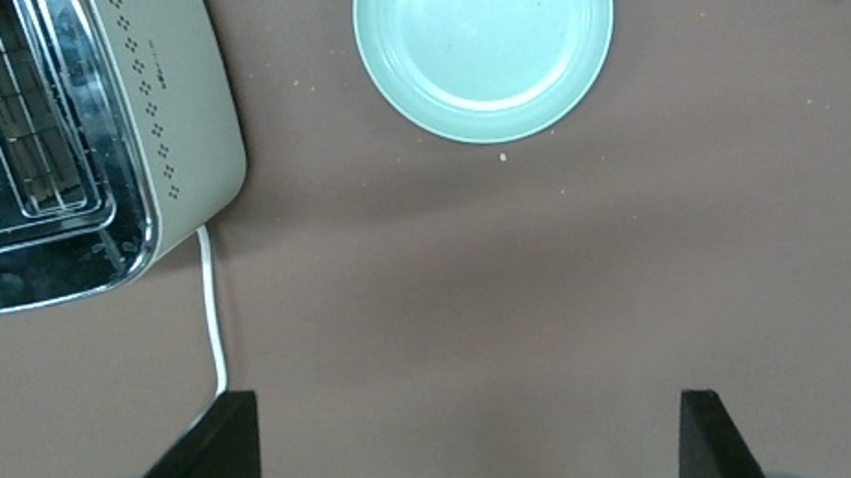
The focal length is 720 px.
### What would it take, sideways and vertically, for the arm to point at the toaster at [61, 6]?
left 23.7 cm; up 11.2 cm

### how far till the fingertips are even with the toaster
23.0 cm

